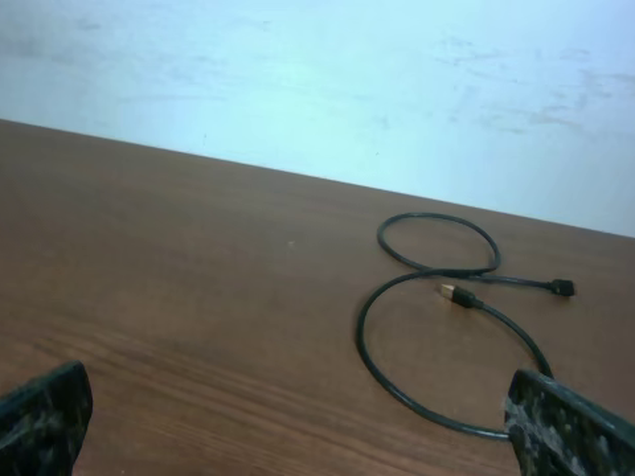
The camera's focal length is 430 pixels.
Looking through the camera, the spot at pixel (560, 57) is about 50.2 cm away.
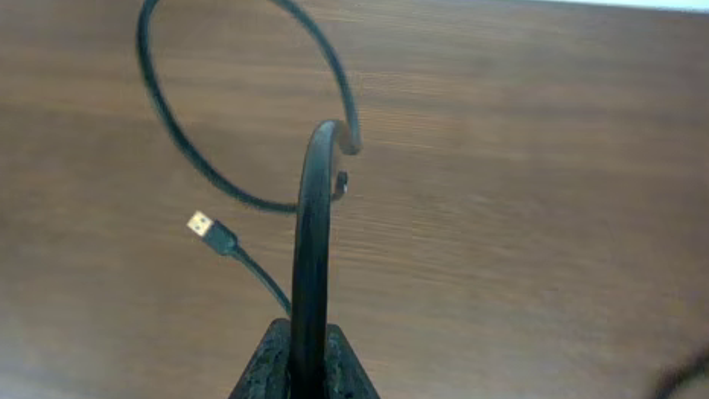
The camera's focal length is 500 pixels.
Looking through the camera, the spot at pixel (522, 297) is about 38.9 cm away.
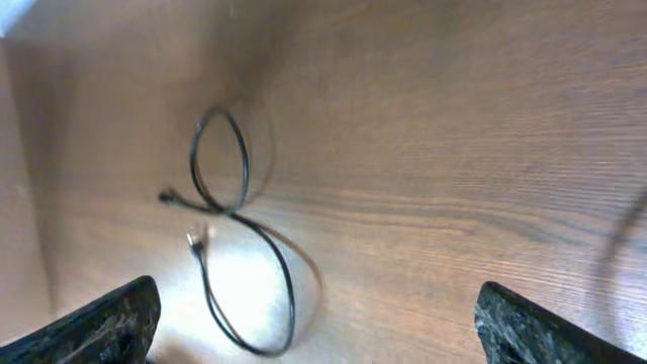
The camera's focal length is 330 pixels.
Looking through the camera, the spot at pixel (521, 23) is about 20.7 cm away.
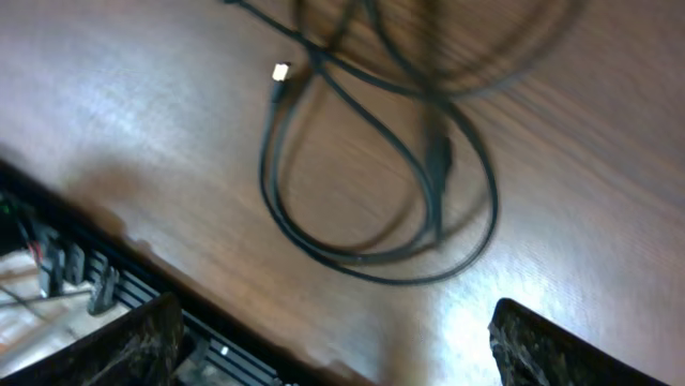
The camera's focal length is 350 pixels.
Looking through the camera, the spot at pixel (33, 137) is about 38.0 cm away.
